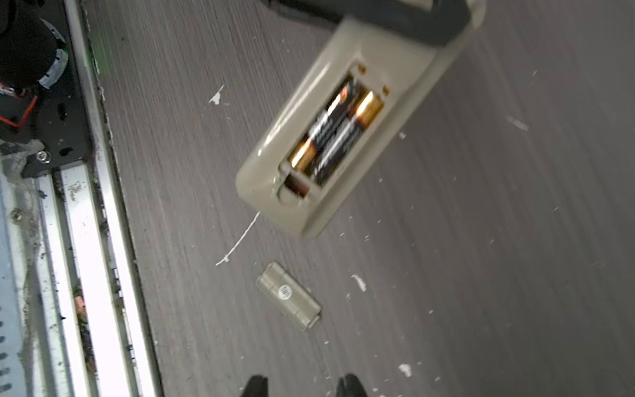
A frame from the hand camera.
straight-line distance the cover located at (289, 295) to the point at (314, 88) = 19.5 centimeters.
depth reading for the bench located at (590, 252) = 33.7 centimeters.
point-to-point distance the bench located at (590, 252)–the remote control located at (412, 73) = 29.7 centimeters.
